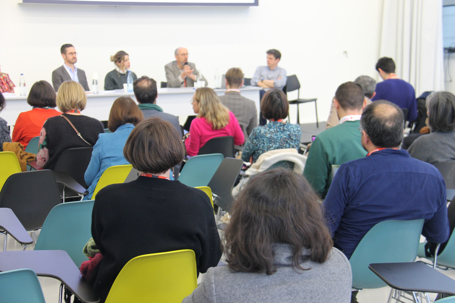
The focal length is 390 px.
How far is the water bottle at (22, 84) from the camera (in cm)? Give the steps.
Opposite edges: (21, 73), (23, 95)
Actual span ≈ 24.8 cm
Span in pixels = √((23 − 21)² + (95 − 73)²) = 22 px
Distance = focal length × actual span / span in pixels = 390 × 24.8 / 22 = 439.6 cm
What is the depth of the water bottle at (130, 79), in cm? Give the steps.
Opposite edges: (129, 70), (129, 92)
Actual span ≈ 25.7 cm
Span in pixels = 92 − 70 = 22 px
Distance = focal length × actual span / span in pixels = 390 × 25.7 / 22 = 455.6 cm
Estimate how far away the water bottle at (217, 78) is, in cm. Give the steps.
Opposite edges: (217, 68), (217, 88)
Actual span ≈ 27.3 cm
Span in pixels = 88 − 68 = 20 px
Distance = focal length × actual span / span in pixels = 390 × 27.3 / 20 = 532.4 cm
